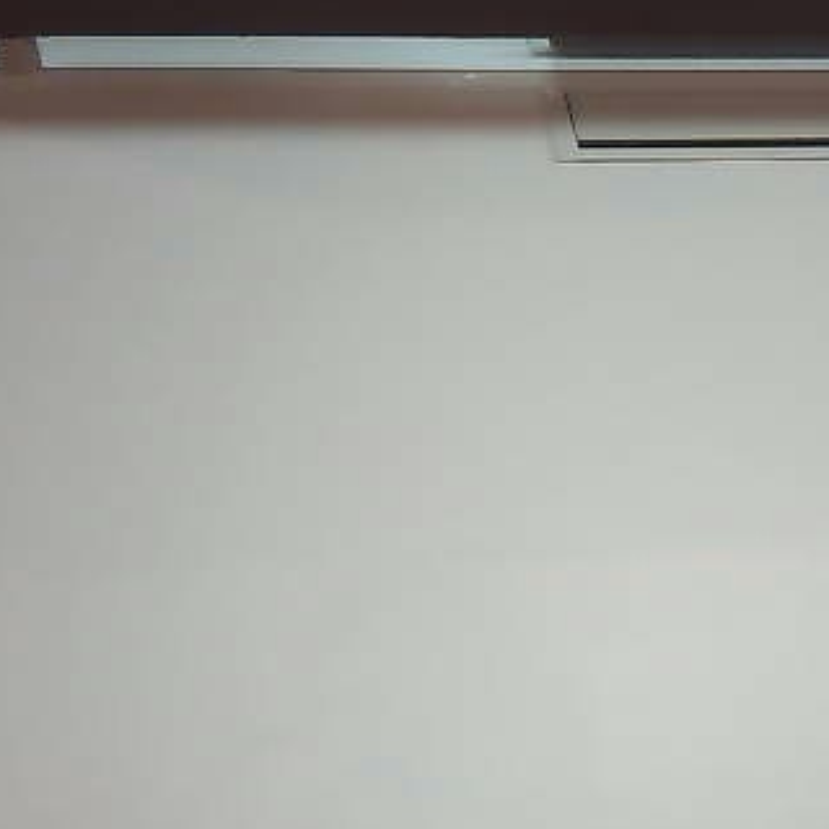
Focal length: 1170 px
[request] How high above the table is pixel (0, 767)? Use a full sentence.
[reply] Relative to the table, the height of pixel (0, 767) is 0 mm.
